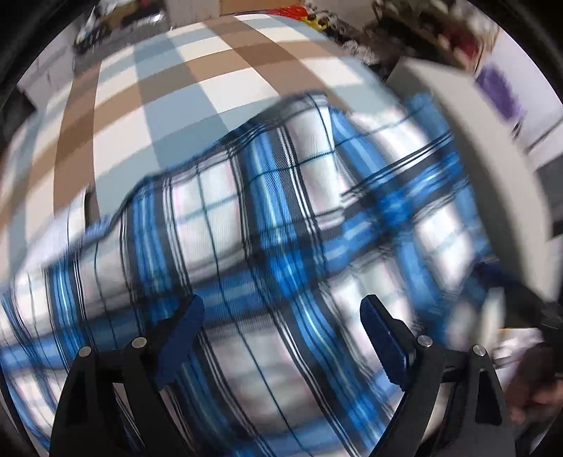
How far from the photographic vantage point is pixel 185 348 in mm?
78

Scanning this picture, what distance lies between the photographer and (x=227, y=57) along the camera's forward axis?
0.501 ft

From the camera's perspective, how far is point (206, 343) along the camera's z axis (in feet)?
0.334

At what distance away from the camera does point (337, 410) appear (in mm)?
97

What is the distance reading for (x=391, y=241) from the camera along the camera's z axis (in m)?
0.124

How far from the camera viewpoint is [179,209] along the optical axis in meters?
0.117

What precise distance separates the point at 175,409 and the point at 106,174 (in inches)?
6.52

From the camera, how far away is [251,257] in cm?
11.4

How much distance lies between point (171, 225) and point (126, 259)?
37mm

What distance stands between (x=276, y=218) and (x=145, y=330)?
9.9cm

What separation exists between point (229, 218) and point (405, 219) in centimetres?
11.2

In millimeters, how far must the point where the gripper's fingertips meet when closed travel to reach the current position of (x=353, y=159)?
102

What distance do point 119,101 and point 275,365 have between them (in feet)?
0.827

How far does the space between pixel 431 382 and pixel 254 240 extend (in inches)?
4.07

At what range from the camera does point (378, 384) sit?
103 millimetres

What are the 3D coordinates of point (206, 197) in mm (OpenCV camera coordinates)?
(-42, -25, 120)

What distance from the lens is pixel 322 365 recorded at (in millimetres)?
104

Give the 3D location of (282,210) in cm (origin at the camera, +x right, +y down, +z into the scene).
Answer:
(0.2, -1.6, 11.5)

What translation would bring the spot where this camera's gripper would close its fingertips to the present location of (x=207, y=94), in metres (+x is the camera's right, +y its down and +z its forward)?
(-0.057, -0.152, 0.008)

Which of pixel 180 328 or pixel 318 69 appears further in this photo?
pixel 318 69

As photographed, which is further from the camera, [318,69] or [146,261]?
[318,69]

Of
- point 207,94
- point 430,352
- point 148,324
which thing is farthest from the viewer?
point 207,94

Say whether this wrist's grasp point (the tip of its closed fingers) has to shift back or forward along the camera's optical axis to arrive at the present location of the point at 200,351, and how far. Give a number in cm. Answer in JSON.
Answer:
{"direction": "back", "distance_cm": 3.0}

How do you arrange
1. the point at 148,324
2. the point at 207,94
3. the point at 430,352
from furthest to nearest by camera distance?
1. the point at 207,94
2. the point at 148,324
3. the point at 430,352

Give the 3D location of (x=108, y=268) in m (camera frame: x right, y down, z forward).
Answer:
(-0.105, 0.017, 0.103)

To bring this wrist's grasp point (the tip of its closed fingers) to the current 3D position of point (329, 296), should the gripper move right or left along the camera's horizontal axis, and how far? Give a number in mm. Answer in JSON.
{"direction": "right", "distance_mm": 27}
